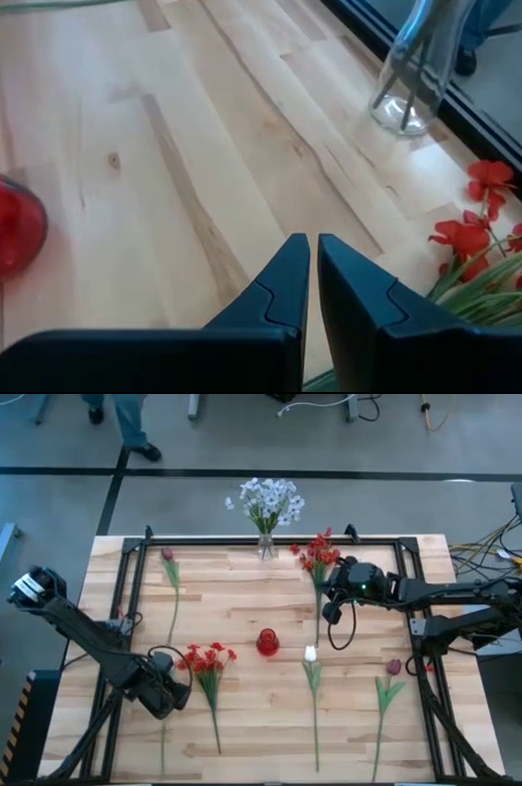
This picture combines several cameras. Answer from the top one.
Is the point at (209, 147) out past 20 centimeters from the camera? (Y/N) Y
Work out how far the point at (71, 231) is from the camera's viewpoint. Close to 26.0 centimeters.
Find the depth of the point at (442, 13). The point at (442, 13) sits about 24.5 centimeters away.
